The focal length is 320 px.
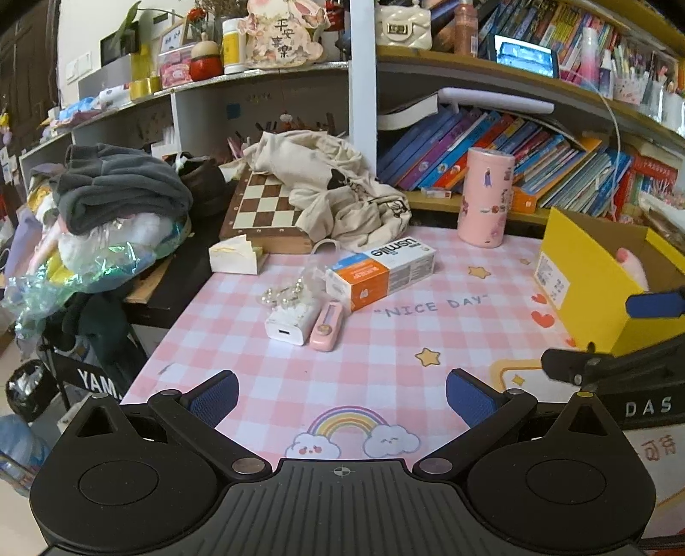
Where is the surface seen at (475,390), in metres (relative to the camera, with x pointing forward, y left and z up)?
(0.110, -0.049, -0.035)

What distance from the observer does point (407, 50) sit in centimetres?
42.2

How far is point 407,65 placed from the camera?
51.7 centimetres

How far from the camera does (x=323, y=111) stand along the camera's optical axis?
2.434ft

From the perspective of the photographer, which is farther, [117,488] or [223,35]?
[223,35]

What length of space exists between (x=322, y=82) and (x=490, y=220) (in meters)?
0.570

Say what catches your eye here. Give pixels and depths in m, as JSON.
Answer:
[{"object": "pink checked mat", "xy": [385, 355], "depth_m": 0.320}, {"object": "toothpaste carton", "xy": [381, 274], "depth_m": 0.376}, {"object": "crumpled beige bag", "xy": [338, 188], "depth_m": 0.470}, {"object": "white charger", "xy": [290, 324], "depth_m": 0.322}, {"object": "chessboard", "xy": [268, 210], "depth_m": 0.485}, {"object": "small pink case", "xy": [326, 327], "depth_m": 0.327}]

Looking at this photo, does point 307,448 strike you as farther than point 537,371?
No

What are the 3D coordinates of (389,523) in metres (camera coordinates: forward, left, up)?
(0.044, -0.008, -0.039)

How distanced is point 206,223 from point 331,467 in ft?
1.706

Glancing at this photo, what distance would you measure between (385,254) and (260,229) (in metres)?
0.194

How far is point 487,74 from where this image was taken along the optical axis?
48.2 centimetres

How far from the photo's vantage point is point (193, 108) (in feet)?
1.995

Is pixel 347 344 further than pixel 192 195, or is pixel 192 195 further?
pixel 192 195

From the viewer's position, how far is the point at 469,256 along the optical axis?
19.34 inches

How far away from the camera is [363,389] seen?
0.286 metres

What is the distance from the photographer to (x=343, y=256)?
0.493m

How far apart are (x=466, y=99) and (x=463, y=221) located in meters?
0.223
